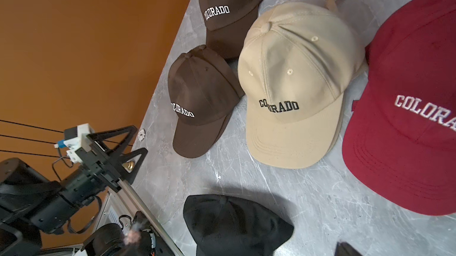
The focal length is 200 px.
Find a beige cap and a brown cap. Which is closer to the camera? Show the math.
Beige cap: at (300, 59), depth: about 28.9 cm
Brown cap: at (205, 90), depth: about 41.3 cm
Depths: 28.9 < 41.3
Closer to the camera: beige cap
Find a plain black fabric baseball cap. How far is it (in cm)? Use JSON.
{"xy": [237, 230], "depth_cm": 33.0}
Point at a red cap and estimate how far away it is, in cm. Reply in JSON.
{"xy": [436, 138], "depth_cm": 22.2}
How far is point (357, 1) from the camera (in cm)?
36.2
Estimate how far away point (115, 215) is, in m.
0.68
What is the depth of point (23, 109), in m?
0.51
